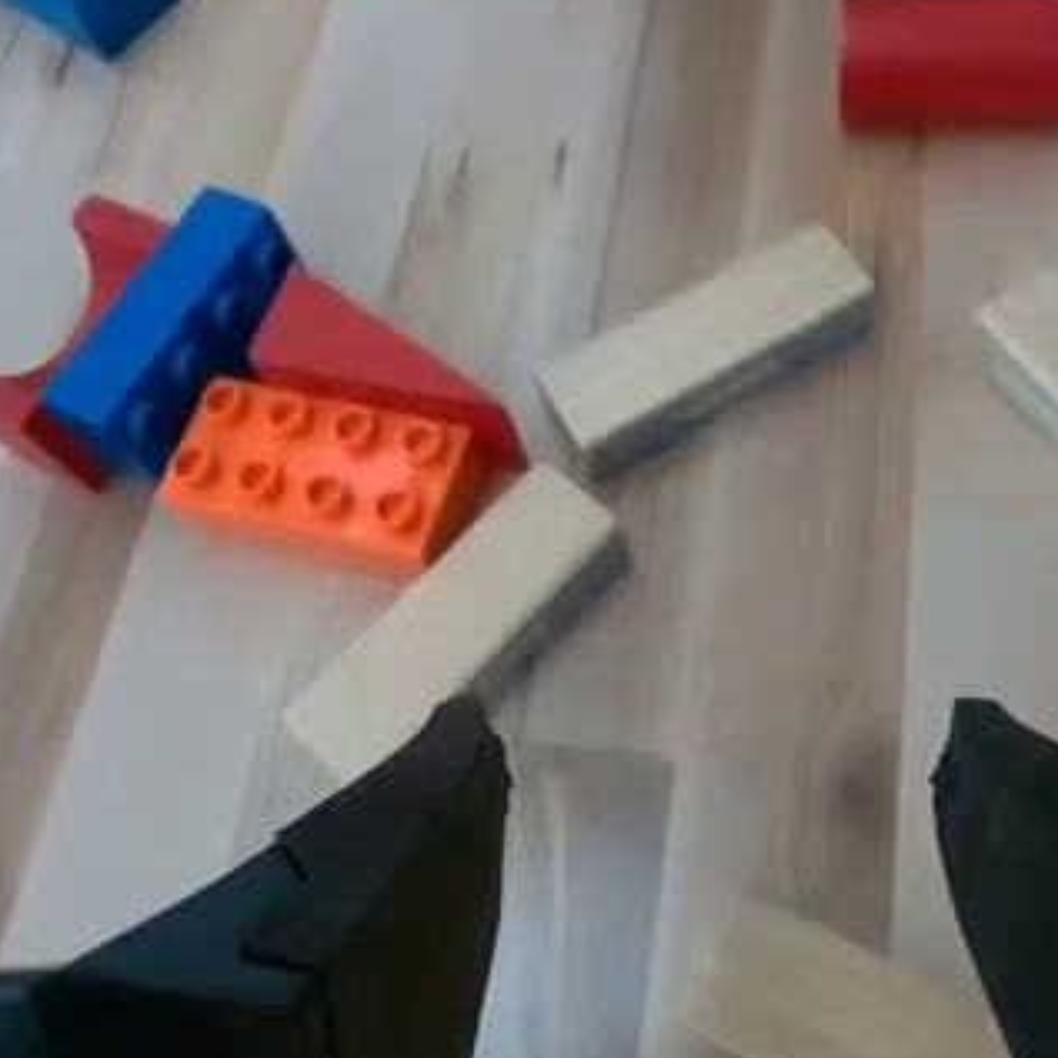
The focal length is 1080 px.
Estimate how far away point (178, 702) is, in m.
0.235
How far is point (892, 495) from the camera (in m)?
0.235
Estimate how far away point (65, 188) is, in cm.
30.6
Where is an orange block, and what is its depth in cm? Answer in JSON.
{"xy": [345, 478], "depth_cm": 22.8}
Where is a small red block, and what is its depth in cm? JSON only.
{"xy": [966, 58], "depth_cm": 25.4}
